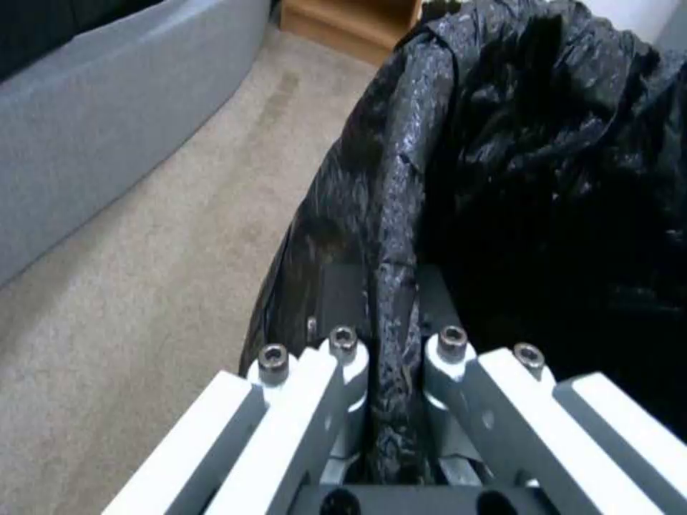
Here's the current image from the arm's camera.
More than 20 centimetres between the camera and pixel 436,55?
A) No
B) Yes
A)

